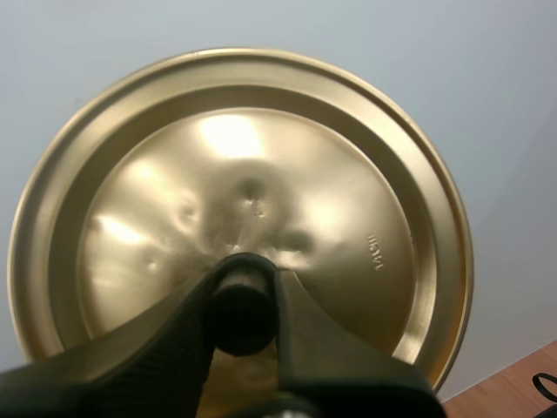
1. Quick one: depth of point (x=534, y=77) in centimeters? Round it. Tell me briefly.
Looks like 43 cm.
2. Estimate the distance between the camera and point (x=524, y=99). (Unit: centimeters) Round it. Tell me briefly.
Somewhere near 43 cm.
3. Depth reading at point (x=448, y=150) in centimeters? Round it. Tell me briefly.
I'd say 43 cm.
4. how far away is point (x=389, y=73) from point (x=534, y=77)
(Unit: centimeters) Round it. Tell me briefly.
Roughly 20 cm in a straight line.
5. How far from the camera would you say point (x=497, y=360) is in centimeters? Round it. Tell me briefly.
59 cm.
6. Give me the depth of point (x=524, y=230). (Unit: centimeters) Round it. Tell me briefly.
Looks like 50 cm.
7. Check whether the distance from the camera to point (x=389, y=73) exceeds 50 cm. Answer yes or no.
No
